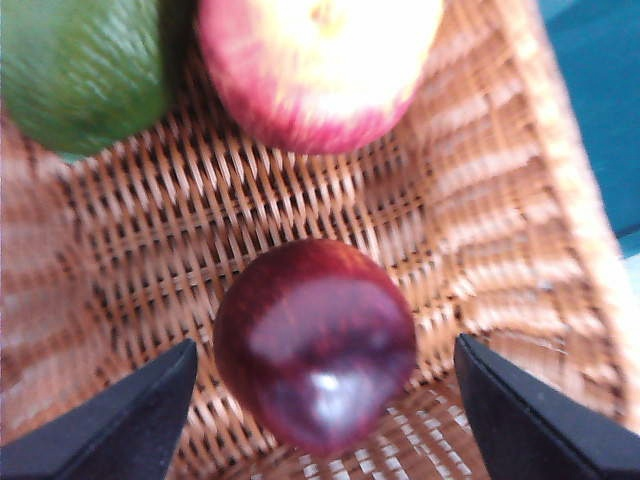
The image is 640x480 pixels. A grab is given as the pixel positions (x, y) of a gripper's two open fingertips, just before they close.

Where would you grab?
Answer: [[211, 419], [397, 246]]

